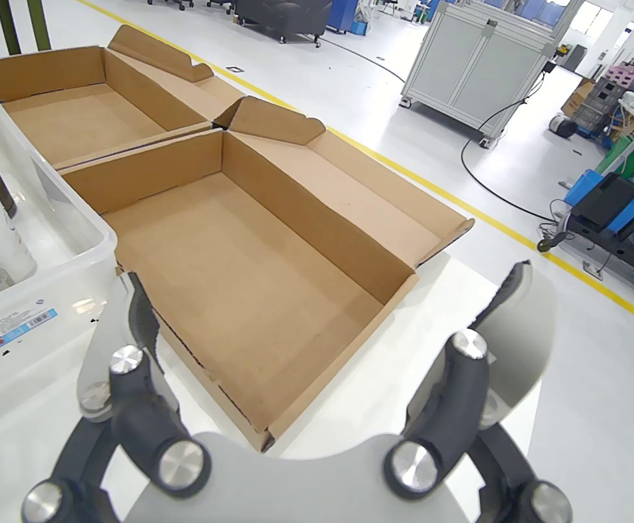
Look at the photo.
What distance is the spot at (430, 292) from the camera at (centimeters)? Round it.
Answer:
41 centimeters
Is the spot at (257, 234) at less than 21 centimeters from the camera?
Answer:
no
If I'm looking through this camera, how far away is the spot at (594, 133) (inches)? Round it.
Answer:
154 inches
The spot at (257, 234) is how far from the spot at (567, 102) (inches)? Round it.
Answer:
217 inches
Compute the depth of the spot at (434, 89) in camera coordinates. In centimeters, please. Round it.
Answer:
269 centimeters
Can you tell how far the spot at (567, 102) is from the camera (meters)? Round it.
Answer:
4.06 meters
